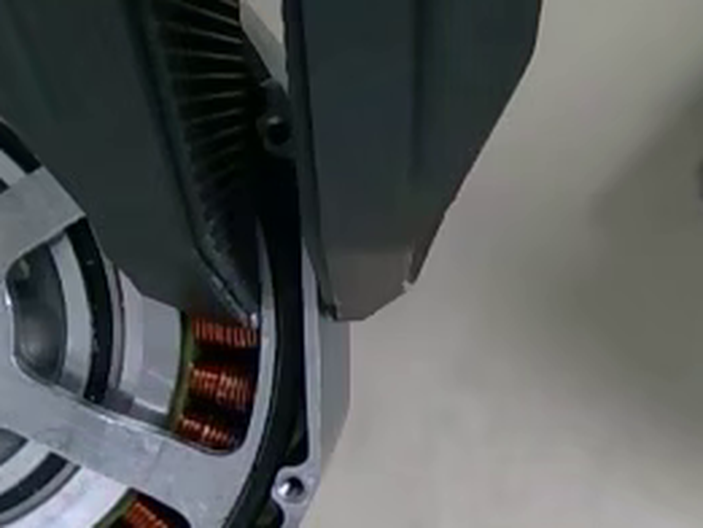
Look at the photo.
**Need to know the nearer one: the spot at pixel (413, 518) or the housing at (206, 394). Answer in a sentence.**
Measured from the camera, the closer of the spot at pixel (413, 518) and the housing at (206, 394) is the housing at (206, 394).

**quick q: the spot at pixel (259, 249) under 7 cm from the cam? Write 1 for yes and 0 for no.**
0

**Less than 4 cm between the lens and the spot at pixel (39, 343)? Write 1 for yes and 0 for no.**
0

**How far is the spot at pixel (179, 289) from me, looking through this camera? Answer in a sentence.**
Seen from the camera, the spot at pixel (179, 289) lies at a depth of 8.4 cm.

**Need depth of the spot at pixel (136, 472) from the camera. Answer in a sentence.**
The camera is separated from the spot at pixel (136, 472) by 9.8 cm.

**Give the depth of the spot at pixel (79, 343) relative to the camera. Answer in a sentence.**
Relative to the camera, the spot at pixel (79, 343) sits at a depth of 10.2 cm.

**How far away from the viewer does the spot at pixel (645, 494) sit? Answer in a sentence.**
Along the camera's viewing axis, the spot at pixel (645, 494) is 20.5 cm out.

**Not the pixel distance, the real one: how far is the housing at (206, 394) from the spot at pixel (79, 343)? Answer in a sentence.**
Between the housing at (206, 394) and the spot at pixel (79, 343), the distance is 1.3 cm.

